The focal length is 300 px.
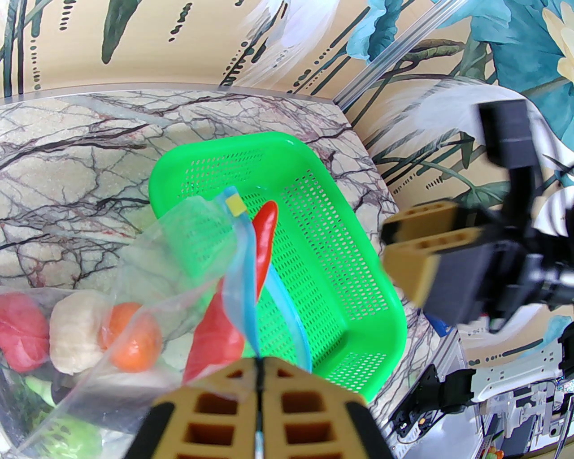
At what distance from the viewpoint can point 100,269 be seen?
302 mm

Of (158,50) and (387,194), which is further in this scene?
(387,194)

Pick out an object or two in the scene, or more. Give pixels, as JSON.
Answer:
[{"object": "zip-top bag", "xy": [179, 241]}]

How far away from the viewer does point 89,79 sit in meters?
0.40

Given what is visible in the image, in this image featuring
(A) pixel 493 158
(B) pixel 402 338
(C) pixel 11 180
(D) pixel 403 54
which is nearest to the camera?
(A) pixel 493 158

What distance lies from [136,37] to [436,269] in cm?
48.8

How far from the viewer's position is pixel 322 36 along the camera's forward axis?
547 millimetres

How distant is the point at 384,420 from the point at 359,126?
0.77 metres

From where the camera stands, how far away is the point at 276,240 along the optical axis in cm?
45.1

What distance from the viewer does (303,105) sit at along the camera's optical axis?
69.2cm

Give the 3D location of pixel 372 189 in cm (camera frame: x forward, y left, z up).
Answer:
(68.5, -26.7, 7.5)

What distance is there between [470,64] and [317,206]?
1.913ft

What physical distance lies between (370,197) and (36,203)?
0.65m

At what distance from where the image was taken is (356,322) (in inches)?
17.33

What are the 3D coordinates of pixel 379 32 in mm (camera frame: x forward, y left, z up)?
(582, -294, 466)

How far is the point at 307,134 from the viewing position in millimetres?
638

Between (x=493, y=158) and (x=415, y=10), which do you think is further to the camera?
(x=415, y=10)

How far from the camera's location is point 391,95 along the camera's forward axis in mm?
725
